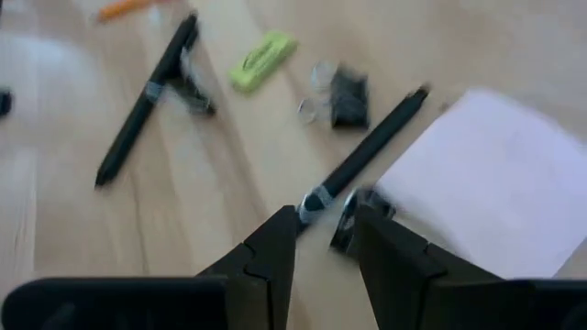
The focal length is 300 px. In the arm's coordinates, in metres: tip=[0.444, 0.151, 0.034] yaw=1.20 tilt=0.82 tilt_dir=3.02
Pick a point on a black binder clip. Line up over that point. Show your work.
Black binder clip: pixel (347, 220)
Where the gripper would land: (336, 236)
Gap right in the image ≈ 0.006 m
Gap up in the image ≈ 0.008 m
Image right, in the arm's axes = (cos(yaw), sin(yaw)) = (cos(1.20), sin(1.20)) = (0.362, 0.932)
Image up, in the arm's axes = (-sin(yaw), cos(yaw)) = (-0.932, 0.362)
Move = gap right * image right + gap up * image up = 0.006 * (0.362, 0.932) + 0.008 * (-0.932, 0.362) = (-0.005, 0.008) m
New position = tip + move = (0.444, 0.151) + (-0.005, 0.008) = (0.439, 0.159) m
Distance to move = sqrt((-0.005)^2 + 0.008^2) = 0.009 m
Lined up to begin with (within 0.02 m)? 0.009 < 0.02, so yes
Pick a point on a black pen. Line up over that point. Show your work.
Black pen: pixel (368, 150)
Where the gripper would land: (336, 236)
Gap right in the image ≈ 0.019 m
Gap up in the image ≈ 0.044 m
Image right, in the arm's axes = (cos(yaw), sin(yaw)) = (cos(1.20), sin(1.20)) = (0.362, 0.932)
Image up, in the arm's axes = (-sin(yaw), cos(yaw)) = (-0.932, 0.362)
Move = gap right * image right + gap up * image up = 0.019 * (0.362, 0.932) + 0.044 * (-0.932, 0.362) = (-0.034, 0.034) m
New position = tip + move = (0.444, 0.151) + (-0.034, 0.034) = (0.410, 0.185) m
Distance to move = sqrt((-0.034)^2 + 0.034^2) = 0.048 m
Lined up to begin with (within 0.02 m)? 0.048 >= 0.02, so no
